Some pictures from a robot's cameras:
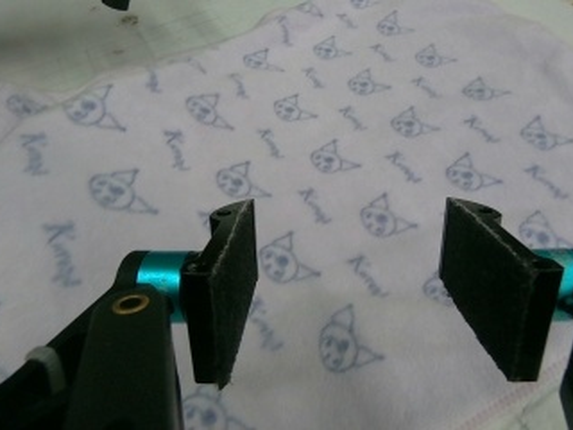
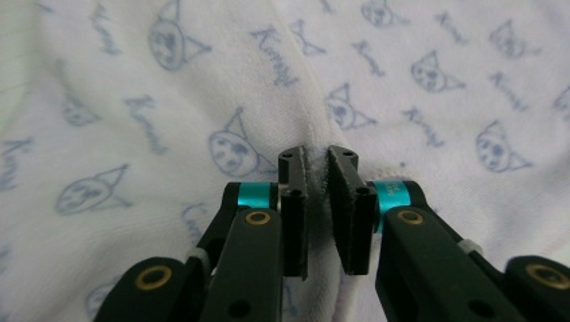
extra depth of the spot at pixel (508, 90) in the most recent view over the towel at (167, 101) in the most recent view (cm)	2.6
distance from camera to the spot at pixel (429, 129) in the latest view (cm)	14.9
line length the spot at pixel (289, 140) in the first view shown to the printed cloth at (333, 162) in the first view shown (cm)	3.5
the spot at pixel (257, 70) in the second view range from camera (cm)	14.0
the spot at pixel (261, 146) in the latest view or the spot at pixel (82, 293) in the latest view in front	spot at pixel (82, 293) in the latest view
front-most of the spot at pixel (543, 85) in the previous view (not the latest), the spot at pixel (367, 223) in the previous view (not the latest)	spot at pixel (367, 223) in the previous view (not the latest)
